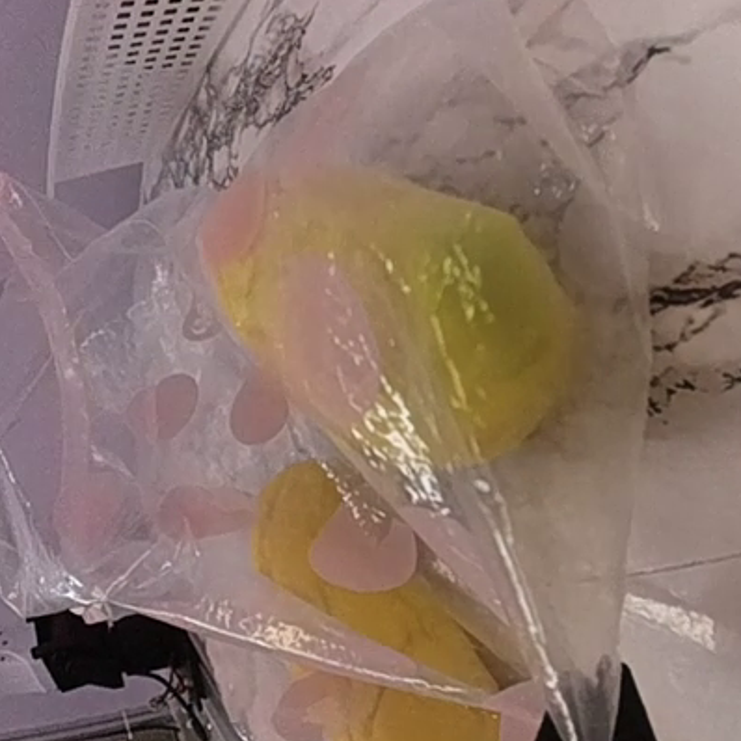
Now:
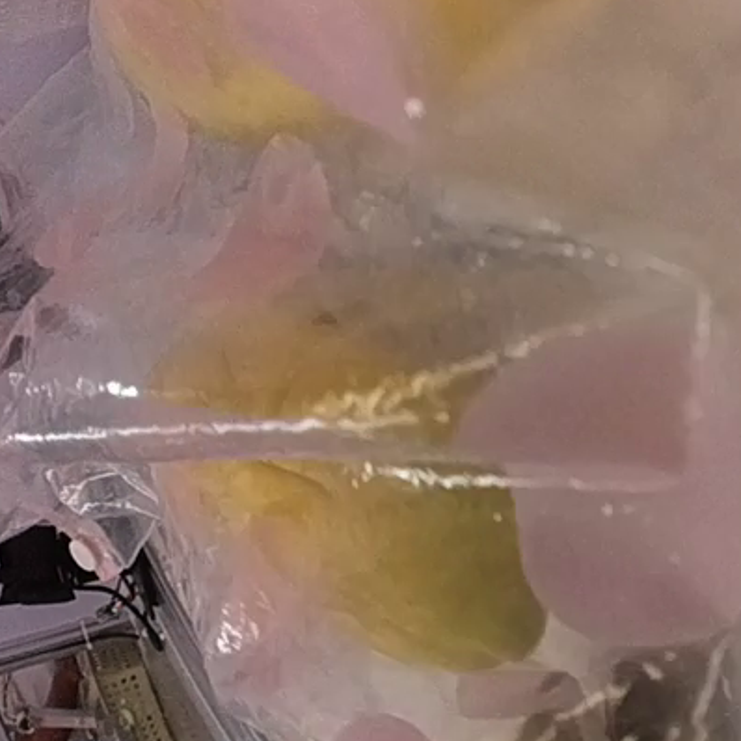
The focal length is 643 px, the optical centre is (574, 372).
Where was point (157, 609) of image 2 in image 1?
[205, 701]
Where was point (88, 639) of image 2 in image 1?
[129, 729]
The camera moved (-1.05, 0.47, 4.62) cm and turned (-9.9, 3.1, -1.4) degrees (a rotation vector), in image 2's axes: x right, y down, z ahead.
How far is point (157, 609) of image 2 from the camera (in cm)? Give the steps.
Same point in image 1: (205, 701)
Lens distortion: too large to triangulate
Estimated depth ≈ 46.4 cm
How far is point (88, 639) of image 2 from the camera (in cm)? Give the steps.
Same point in image 1: (129, 729)
Lens distortion: too large to triangulate
Estimated depth ≈ 65.5 cm
